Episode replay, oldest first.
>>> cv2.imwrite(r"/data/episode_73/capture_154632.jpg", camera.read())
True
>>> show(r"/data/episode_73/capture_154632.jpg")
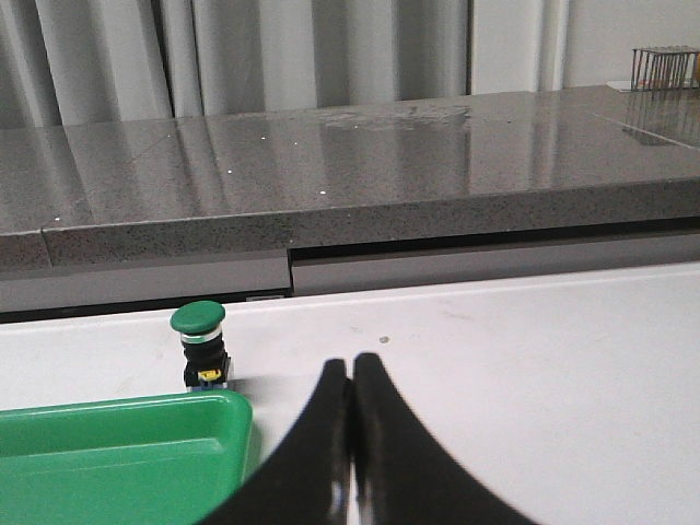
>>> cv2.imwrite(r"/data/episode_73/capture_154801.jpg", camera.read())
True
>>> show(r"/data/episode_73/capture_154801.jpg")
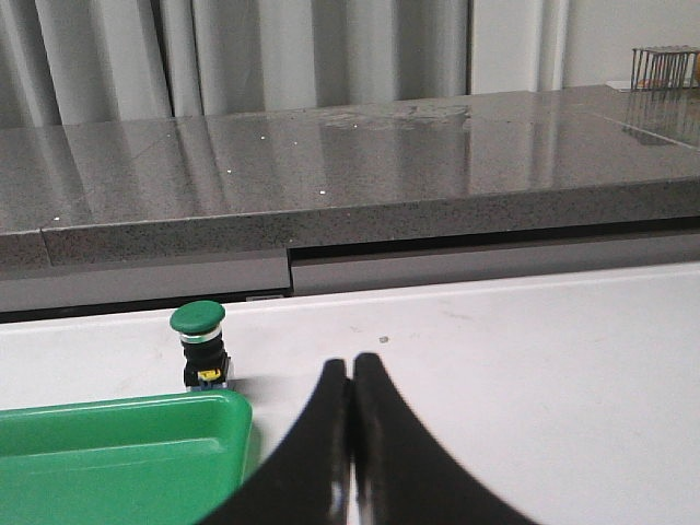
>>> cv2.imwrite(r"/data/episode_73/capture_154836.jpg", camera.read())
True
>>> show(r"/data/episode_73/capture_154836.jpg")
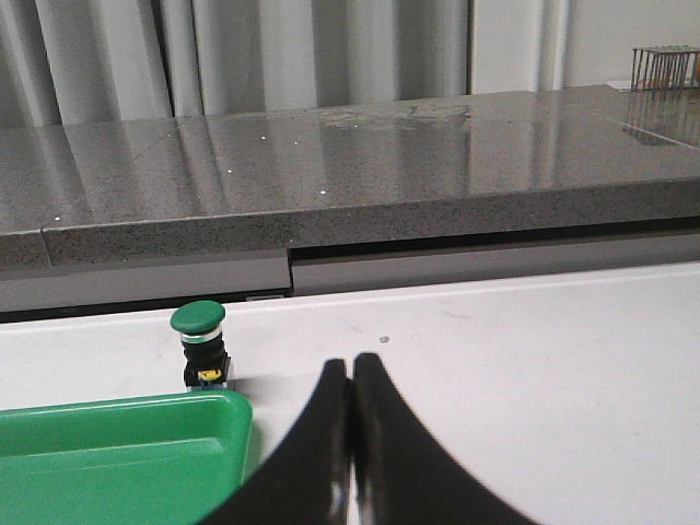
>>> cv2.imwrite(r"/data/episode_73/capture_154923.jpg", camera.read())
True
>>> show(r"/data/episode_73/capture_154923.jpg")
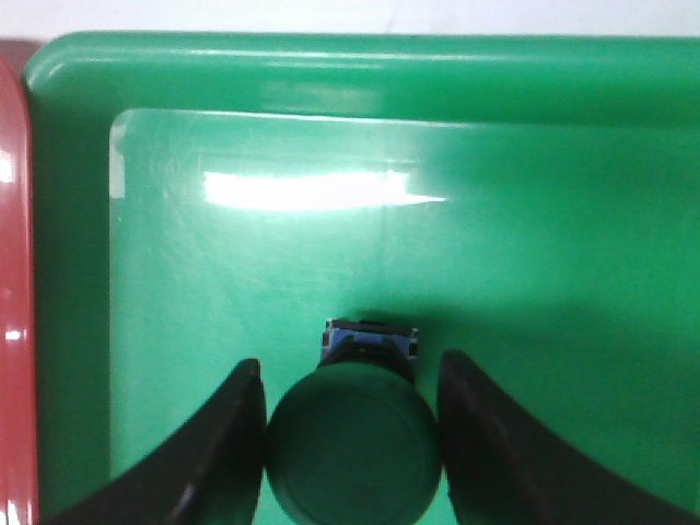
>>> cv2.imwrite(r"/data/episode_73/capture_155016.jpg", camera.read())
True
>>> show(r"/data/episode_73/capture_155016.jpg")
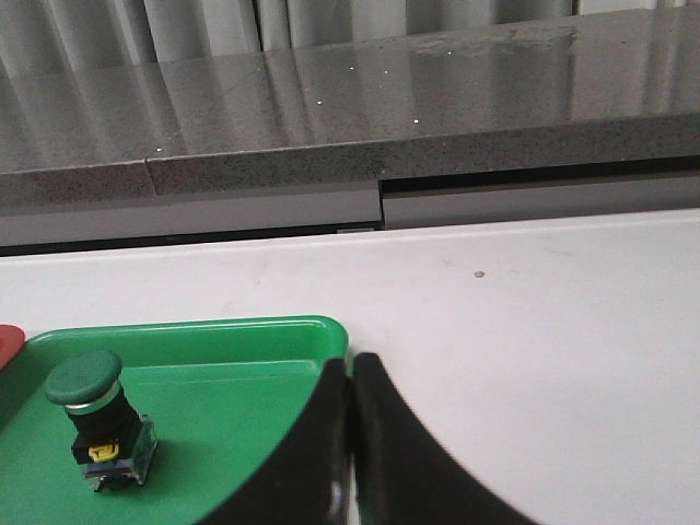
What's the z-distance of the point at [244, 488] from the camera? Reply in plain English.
Depth: 2.7 in.
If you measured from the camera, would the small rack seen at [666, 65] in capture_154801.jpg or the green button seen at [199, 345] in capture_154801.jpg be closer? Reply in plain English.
The green button, it seems.
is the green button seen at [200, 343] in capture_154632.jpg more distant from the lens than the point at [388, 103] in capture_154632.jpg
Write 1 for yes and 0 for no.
0
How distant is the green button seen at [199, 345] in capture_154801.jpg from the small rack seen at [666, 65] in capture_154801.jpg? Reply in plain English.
That's roughly 42.5 in.
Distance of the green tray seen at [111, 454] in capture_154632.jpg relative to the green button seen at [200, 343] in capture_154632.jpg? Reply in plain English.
Best guess: 3.7 in.
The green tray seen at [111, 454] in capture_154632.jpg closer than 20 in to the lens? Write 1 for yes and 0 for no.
1
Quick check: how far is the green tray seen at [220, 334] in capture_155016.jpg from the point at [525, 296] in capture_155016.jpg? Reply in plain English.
About 9.4 in, straight-line.
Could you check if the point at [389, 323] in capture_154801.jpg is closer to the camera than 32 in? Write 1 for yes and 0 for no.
1
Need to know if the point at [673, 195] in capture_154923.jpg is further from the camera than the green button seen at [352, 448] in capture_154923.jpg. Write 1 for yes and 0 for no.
1
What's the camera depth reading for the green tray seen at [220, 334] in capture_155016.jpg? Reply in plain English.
Maybe 15.6 in.
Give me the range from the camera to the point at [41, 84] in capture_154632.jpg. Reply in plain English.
Close to 42.5 in.
